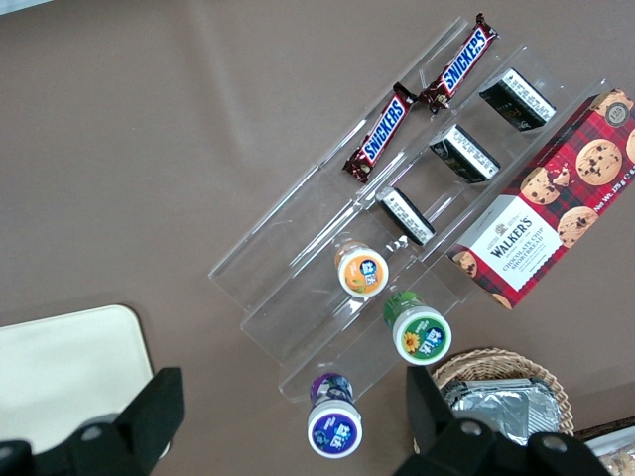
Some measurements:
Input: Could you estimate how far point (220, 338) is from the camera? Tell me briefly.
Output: The z-distance from the camera to point (220, 338) is 584mm.
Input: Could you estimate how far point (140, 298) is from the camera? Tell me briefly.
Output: The z-distance from the camera to point (140, 298) is 574mm.
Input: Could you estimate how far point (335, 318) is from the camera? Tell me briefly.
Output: The z-distance from the camera to point (335, 318) is 573mm.
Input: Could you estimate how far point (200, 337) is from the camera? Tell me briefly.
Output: The z-distance from the camera to point (200, 337) is 583mm.
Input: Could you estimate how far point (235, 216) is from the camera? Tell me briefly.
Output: The z-distance from the camera to point (235, 216) is 566mm.
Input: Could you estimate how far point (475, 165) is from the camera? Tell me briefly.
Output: The z-distance from the camera to point (475, 165) is 409mm.
